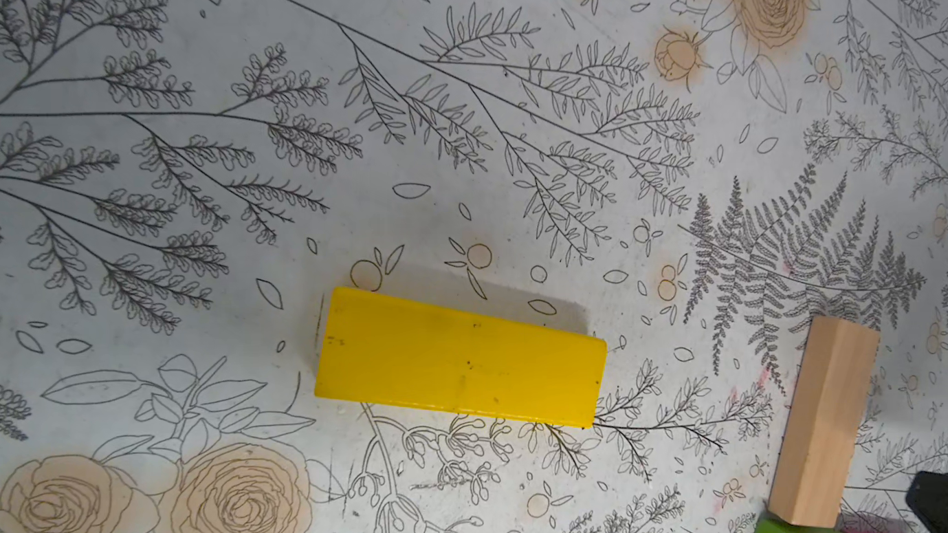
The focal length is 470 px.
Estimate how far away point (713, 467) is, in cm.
20.2
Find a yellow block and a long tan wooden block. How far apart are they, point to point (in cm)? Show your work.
Yellow block: pixel (411, 355), depth ≈ 13.6 cm
Long tan wooden block: pixel (828, 404), depth ≈ 20.5 cm
Difference in the image plane ≈ 16.8 cm
Depth difference = 20.5 − 13.6 = 6.9 cm
Total distance = √(difference in the image plane² + depth difference²) = √(16.8² + 6.9²) = 18.2 cm
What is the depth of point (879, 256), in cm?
22.9
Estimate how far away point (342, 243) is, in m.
0.140
